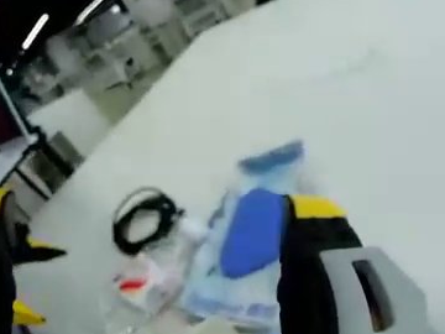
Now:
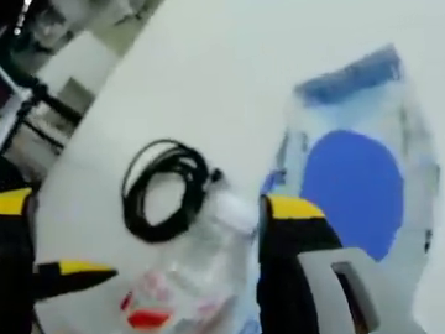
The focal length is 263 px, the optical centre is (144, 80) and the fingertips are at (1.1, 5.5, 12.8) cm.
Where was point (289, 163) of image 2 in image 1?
[226, 207]
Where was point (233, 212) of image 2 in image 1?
[190, 230]
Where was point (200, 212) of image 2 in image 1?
[168, 233]
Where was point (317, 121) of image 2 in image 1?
[247, 183]
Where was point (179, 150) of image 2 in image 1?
[160, 197]
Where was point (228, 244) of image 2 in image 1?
[184, 248]
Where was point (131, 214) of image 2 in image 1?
[119, 236]
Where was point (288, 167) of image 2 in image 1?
[226, 208]
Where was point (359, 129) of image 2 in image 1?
[272, 190]
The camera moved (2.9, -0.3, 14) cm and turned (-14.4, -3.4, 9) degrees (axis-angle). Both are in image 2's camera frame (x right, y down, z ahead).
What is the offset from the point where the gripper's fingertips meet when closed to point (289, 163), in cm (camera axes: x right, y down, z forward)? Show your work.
Same point in image 1: (226, 207)
Lens distortion: too large to triangulate
Depth by eye ≈ 17.1 cm
Right of the camera ≈ 11.1 cm
Down from the camera ≈ 6.3 cm
From the fingertips = (right, down, depth) - fingertips = (11.1, 6.3, 17.1) - (1.1, 5.5, 12.8) = (10.0, 0.8, 4.3) cm
Between the fingers? no
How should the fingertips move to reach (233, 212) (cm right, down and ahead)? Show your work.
Same point in image 1: (190, 230)
Lens distortion: too large to triangulate
Depth by eye ≈ 16.5 cm
Right of the camera ≈ 6.4 cm
Down from the camera ≈ 9.5 cm
From the fingertips = (right, down, depth) - fingertips = (6.4, 9.5, 16.5) - (1.1, 5.5, 12.8) = (5.3, 4.0, 3.7) cm
Between the fingers? no
